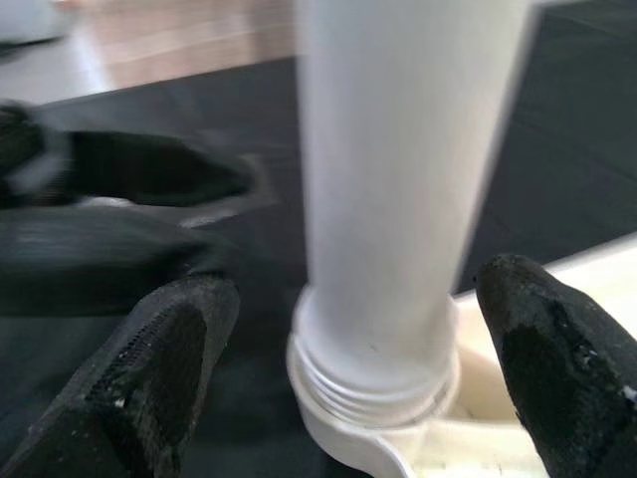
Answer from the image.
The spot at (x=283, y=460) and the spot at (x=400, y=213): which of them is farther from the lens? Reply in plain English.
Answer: The spot at (x=283, y=460) sits farther back.
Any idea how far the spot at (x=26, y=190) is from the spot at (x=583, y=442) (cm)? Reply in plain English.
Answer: About 15.3cm apart.
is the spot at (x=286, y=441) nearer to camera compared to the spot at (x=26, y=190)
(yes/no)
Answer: No
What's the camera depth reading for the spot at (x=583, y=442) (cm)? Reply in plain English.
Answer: Maybe 6.2cm.
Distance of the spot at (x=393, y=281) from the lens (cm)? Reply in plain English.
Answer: 9.4cm.
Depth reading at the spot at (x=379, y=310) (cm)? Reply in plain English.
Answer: Roughly 10.0cm from the viewpoint.
